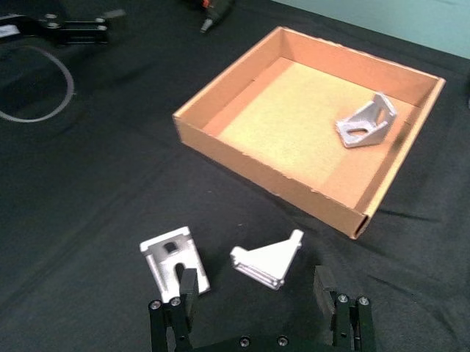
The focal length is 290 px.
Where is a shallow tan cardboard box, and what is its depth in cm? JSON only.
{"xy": [257, 171], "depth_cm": 25.9}
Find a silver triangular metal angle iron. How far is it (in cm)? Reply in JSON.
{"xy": [268, 259], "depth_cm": 20.2}
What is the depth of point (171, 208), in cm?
26.8
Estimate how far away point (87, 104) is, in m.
0.357
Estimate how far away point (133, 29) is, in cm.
45.9
